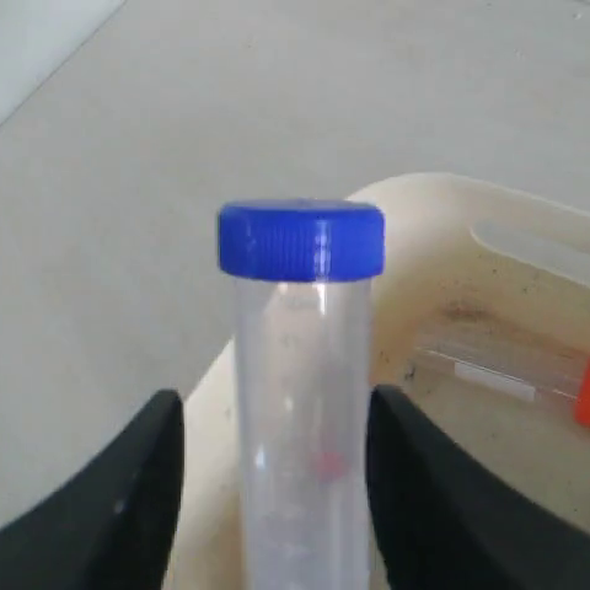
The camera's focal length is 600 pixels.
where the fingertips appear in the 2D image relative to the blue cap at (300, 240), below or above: below
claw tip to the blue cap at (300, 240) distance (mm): 42
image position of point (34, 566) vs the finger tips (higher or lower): lower
